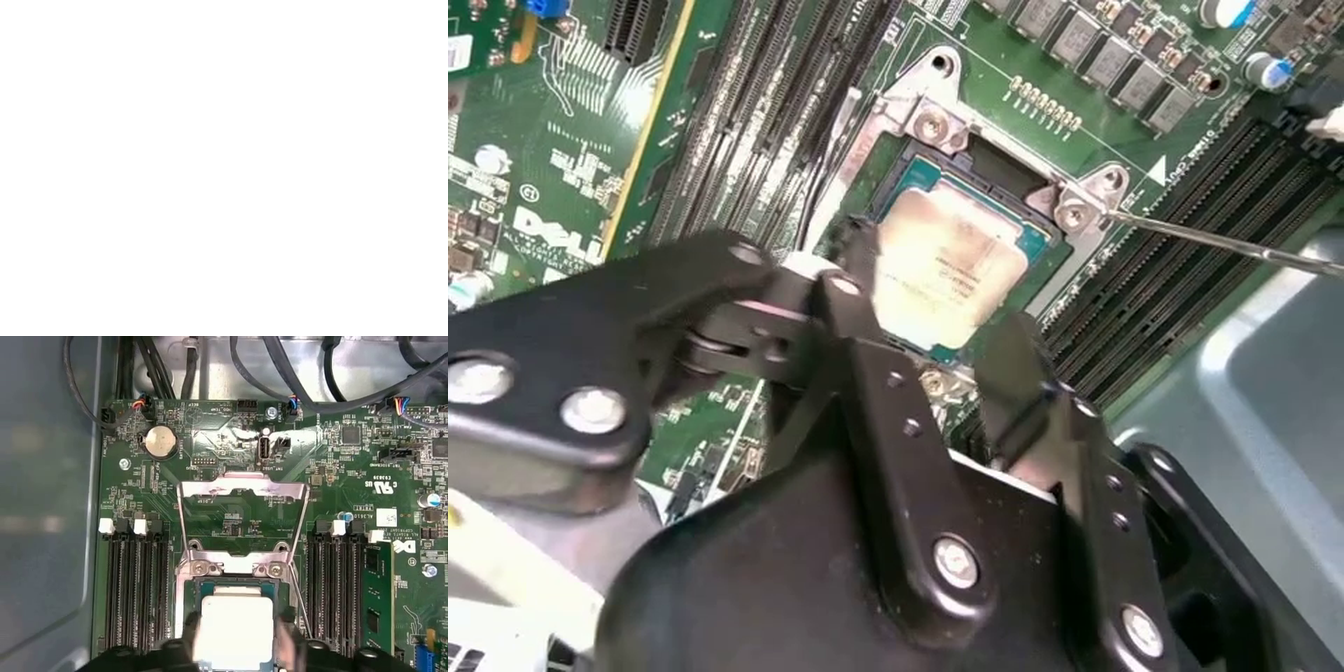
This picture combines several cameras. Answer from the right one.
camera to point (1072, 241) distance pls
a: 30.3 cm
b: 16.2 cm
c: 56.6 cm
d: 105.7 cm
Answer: b
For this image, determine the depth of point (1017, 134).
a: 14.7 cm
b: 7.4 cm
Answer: a
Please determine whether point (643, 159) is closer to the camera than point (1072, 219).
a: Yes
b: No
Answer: a
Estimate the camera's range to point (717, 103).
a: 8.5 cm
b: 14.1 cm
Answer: b
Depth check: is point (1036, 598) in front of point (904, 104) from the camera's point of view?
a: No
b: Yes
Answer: b
